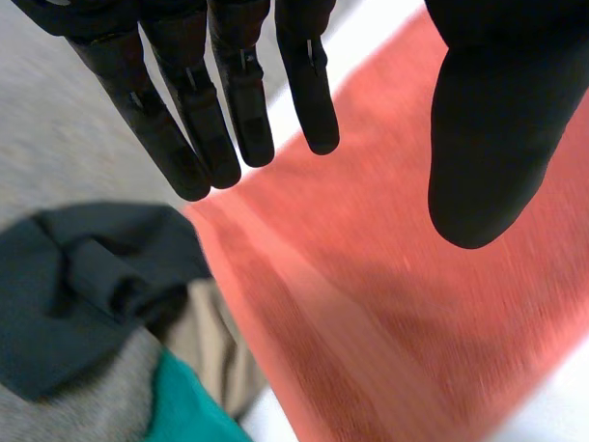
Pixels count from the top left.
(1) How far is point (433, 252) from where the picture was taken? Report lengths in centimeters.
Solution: The z-distance from the camera to point (433, 252) is 22.7 centimeters.
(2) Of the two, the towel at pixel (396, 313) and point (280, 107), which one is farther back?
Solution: Comparing how far the towel at pixel (396, 313) and point (280, 107) are from the camera, the farther is point (280, 107).
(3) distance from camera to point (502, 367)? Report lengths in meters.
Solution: Along the camera's viewing axis, point (502, 367) is 0.173 meters out.
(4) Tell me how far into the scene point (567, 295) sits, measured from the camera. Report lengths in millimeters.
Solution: The distance between the lens and point (567, 295) is 179 millimeters.
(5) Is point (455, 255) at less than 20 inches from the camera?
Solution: Yes.
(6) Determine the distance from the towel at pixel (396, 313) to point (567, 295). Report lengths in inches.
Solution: The distance separating the towel at pixel (396, 313) and point (567, 295) is roughly 3.3 inches.
